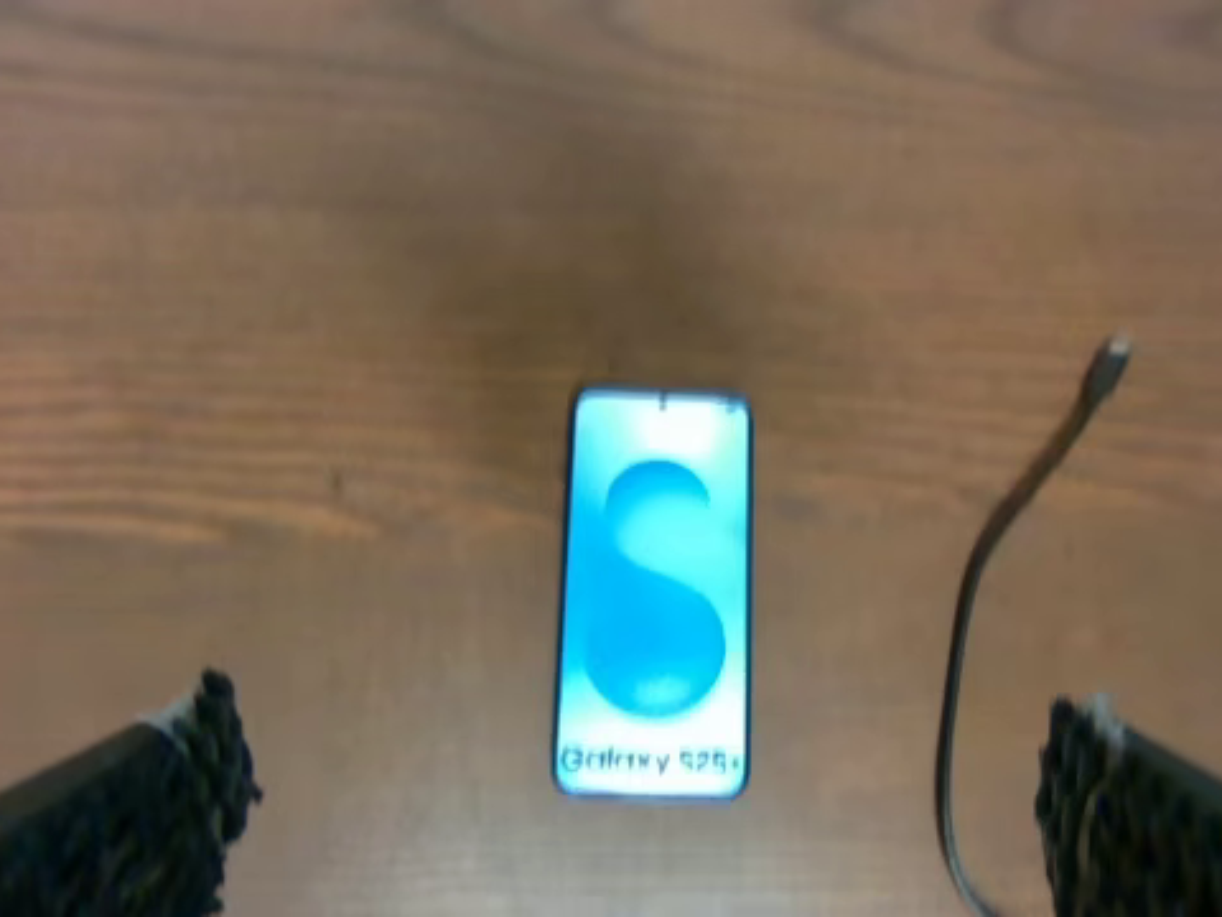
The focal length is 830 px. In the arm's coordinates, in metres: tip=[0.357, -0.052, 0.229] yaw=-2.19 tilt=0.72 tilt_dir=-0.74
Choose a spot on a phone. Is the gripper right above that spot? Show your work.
Phone: pixel (653, 729)
Where the gripper would land: (592, 698)
Gap right in the picture ≈ 0.023 m
Gap up in the picture ≈ -0.012 m
Picture right, in the arm's axes = (cos(yaw), sin(yaw)) = (cos(-2.19), sin(-2.19)) = (-0.580, -0.814)
Picture up, in the arm's axes = (-sin(yaw), cos(yaw)) = (0.814, -0.580)
Move = gap right * picture right + gap up * picture up = 0.023 * (-0.580, -0.814) + (-0.012) * (0.814, -0.580) = (-0.023, -0.012) m
Goal = tip + move = (0.357, -0.052) + (-0.023, -0.012) = (0.334, -0.064) m
Distance to move = sqrt((-0.023)^2 + (-0.012)^2) = 0.026 m
Lined up (within 0.02 m)? 0.026 >= 0.02, so no
